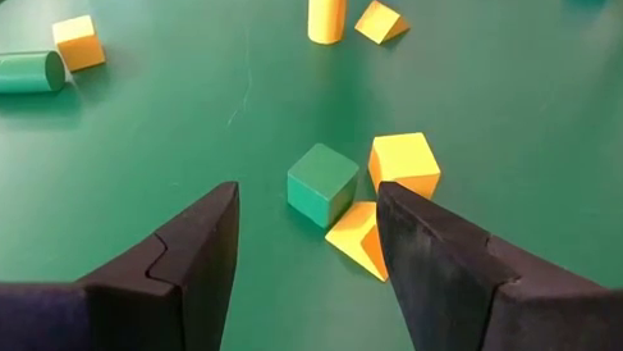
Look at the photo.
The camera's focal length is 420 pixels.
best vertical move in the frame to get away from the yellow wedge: up
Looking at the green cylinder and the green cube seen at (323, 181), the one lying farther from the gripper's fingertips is the green cylinder.
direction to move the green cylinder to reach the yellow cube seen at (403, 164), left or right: right
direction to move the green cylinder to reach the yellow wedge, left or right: right
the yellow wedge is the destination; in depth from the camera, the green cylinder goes closer
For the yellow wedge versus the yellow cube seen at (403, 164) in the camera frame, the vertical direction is down.
